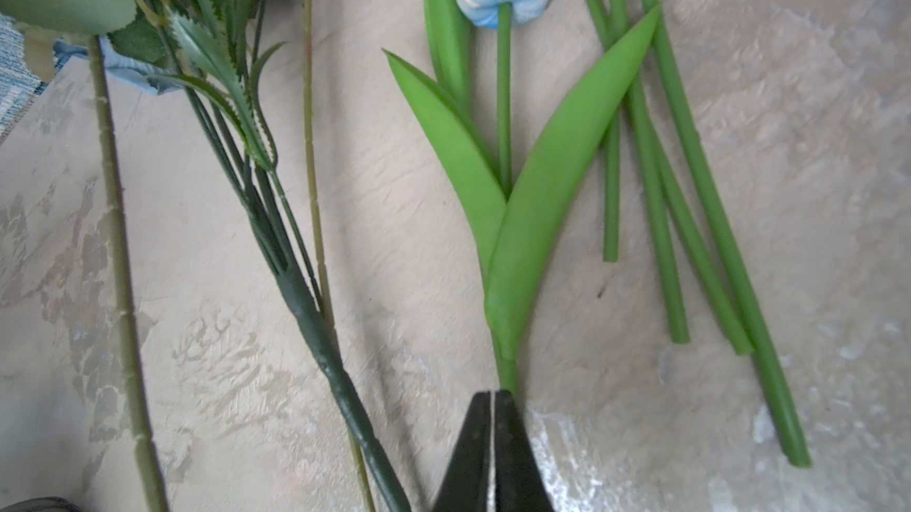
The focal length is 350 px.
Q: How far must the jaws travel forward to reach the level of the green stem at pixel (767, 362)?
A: 0.3 inches
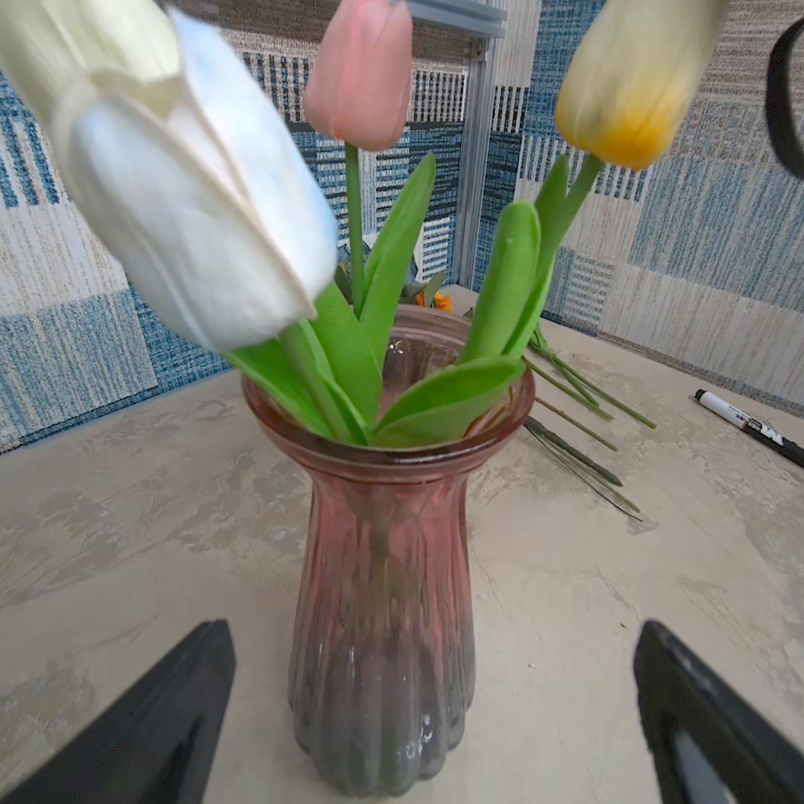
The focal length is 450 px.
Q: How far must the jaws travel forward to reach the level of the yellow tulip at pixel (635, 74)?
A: 2.7 inches
